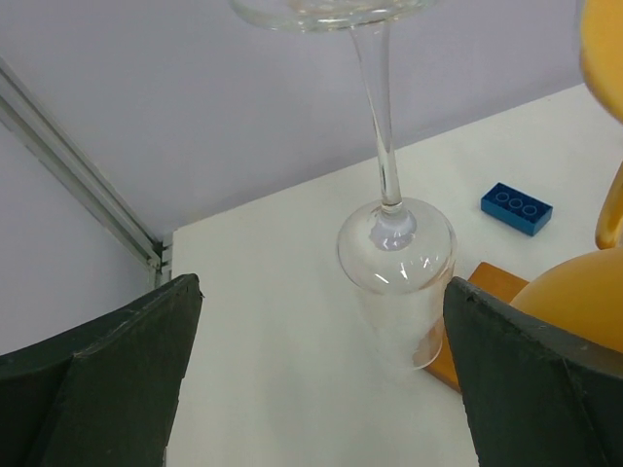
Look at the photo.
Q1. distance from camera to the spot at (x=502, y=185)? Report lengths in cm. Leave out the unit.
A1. 45.9

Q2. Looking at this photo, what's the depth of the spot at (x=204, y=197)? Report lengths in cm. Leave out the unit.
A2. 59.2

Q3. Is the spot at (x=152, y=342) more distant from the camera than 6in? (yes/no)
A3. no

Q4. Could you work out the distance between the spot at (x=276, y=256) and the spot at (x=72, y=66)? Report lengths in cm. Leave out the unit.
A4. 29.9

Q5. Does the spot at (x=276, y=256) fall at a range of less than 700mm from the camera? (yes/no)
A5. yes

